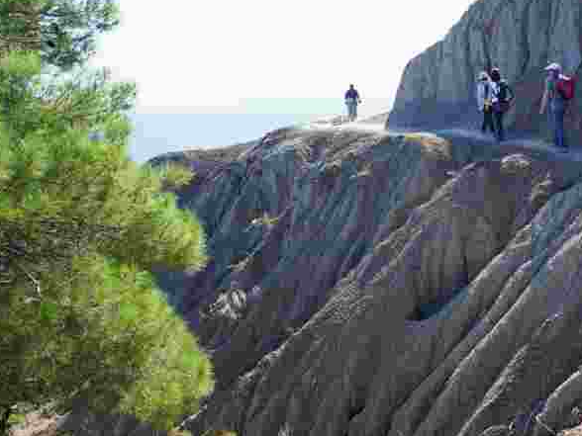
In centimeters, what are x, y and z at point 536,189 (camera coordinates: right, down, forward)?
(626, -73, 1941)

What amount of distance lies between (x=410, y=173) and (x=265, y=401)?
27.8 ft

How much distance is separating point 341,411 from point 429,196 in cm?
756

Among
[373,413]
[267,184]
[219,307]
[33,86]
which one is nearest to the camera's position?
[33,86]

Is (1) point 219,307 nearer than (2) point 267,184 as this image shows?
Yes

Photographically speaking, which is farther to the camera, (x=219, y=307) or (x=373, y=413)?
(x=219, y=307)

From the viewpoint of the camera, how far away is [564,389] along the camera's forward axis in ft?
41.3

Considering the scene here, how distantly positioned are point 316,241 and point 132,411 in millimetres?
18272

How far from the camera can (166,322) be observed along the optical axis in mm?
9311

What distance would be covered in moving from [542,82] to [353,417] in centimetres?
1237

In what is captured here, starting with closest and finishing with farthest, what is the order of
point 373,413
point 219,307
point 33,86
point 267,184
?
point 33,86 → point 373,413 → point 219,307 → point 267,184

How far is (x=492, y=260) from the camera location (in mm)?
18925

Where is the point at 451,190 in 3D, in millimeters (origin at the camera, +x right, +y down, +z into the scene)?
(4583, -786, 21910)

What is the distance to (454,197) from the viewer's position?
21.5 meters

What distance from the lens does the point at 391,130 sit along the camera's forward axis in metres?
31.9

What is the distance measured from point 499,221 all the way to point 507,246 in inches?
73.4

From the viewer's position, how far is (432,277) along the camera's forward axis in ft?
67.4

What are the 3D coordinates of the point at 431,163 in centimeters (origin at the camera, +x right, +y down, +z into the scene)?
(440, -171, 2419)

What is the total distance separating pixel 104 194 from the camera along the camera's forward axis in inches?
320

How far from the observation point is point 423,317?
19972 mm

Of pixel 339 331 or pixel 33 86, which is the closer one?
pixel 33 86

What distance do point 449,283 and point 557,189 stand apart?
370cm

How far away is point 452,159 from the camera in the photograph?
24154mm
